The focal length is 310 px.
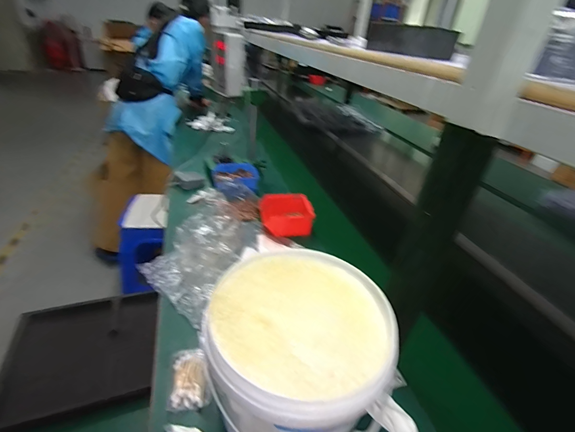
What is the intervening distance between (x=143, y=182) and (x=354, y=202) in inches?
47.42

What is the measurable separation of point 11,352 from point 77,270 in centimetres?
124.1

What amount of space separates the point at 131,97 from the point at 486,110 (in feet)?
5.599

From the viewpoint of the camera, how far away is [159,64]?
161.3 centimetres

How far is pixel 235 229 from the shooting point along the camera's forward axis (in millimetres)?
783

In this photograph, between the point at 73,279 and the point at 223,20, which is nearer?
the point at 223,20

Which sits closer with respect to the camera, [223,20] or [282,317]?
[282,317]

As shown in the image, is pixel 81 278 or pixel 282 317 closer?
pixel 282 317

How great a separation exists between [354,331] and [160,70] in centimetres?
173.0

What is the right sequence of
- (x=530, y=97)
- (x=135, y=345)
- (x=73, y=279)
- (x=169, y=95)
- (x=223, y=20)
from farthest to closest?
1. (x=73, y=279)
2. (x=169, y=95)
3. (x=223, y=20)
4. (x=135, y=345)
5. (x=530, y=97)

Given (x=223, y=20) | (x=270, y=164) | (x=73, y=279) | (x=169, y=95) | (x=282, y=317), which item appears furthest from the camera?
(x=73, y=279)

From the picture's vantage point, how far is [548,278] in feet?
4.305

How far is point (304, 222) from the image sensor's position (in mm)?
830

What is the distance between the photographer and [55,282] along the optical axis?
175.1cm

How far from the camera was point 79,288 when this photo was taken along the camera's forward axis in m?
1.768

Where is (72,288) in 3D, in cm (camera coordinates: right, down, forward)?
(-122.6, 41.5, 175.5)

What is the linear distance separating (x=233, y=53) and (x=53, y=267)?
170.5cm

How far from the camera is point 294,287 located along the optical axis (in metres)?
0.439

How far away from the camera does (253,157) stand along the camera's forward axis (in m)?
1.181

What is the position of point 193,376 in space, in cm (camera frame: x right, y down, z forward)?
(-14.7, 25.0, 48.2)

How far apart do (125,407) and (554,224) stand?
168.4cm

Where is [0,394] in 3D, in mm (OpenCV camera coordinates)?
(-603, 374, 648)

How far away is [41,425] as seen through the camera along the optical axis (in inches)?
24.17
